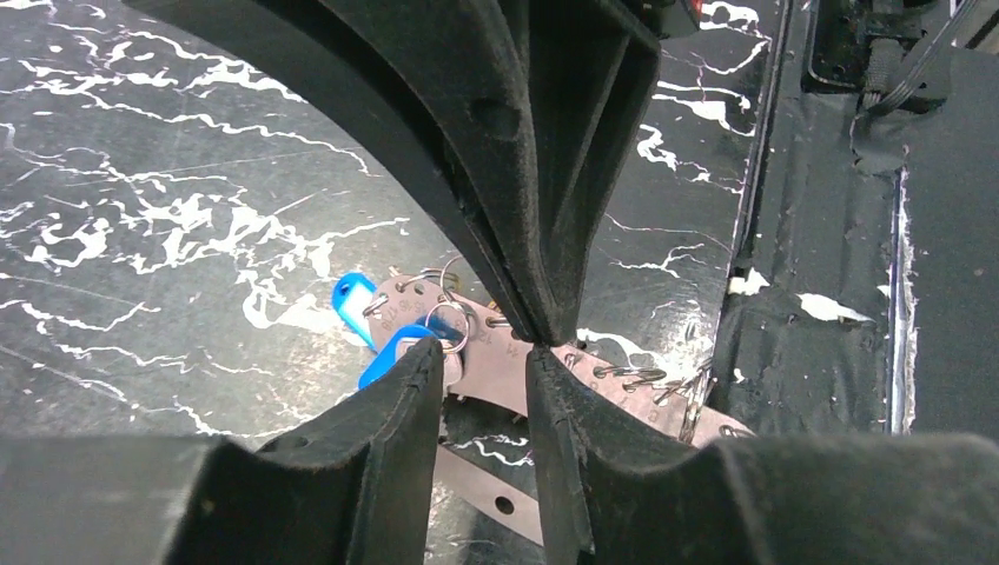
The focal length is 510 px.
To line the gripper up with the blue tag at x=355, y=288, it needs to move 6.1 cm left.
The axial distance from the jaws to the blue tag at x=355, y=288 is 7.0 cm.
